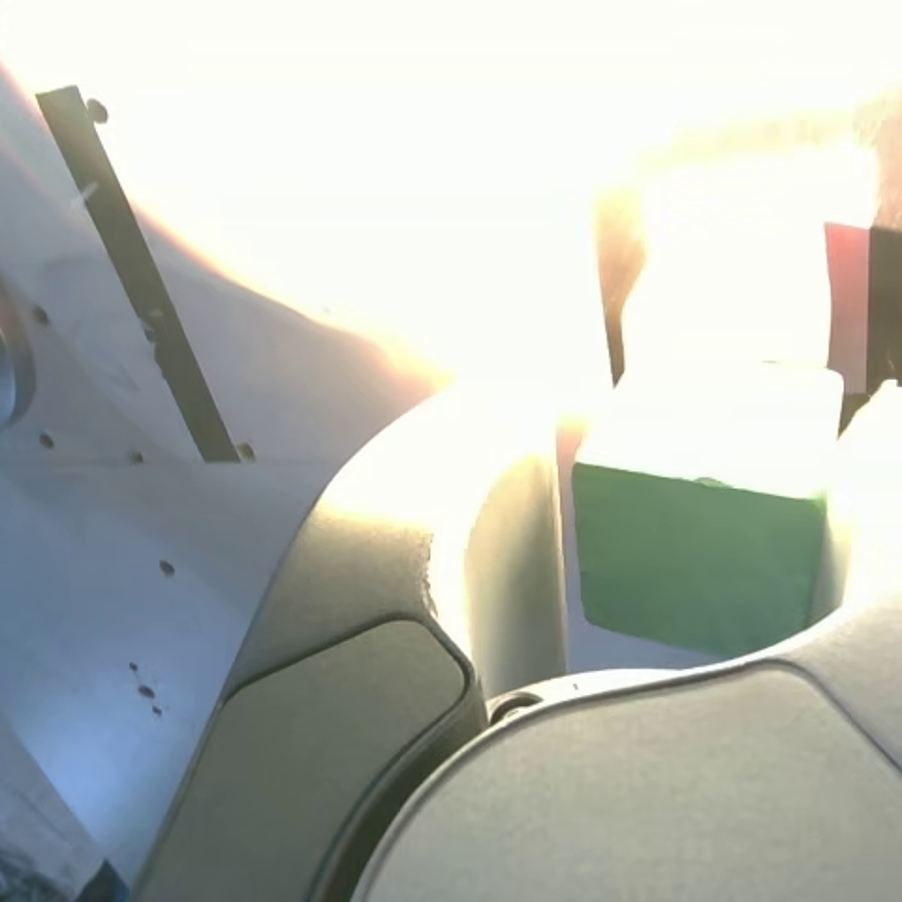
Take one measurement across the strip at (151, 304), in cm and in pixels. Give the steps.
Physical size ≈ 14.8 cm
Opposite edges: (55, 91), (222, 461)
Apparent size = √((222 − 55)² + (461 − 91)²) = 406 px
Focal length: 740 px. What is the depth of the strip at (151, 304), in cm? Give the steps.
Distance from the camera = focal length × physical size ÷ apparent size = 740 × 14.8 ÷ 406 = 27.0 cm
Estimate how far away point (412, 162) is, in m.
0.229
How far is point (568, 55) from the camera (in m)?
0.202
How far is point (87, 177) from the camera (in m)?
0.267
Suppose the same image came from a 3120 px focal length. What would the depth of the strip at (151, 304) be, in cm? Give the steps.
Distance from the camera = focal length × physical size ÷ apparent size = 3120 × 14.8 ÷ 406 = 113.7 cm
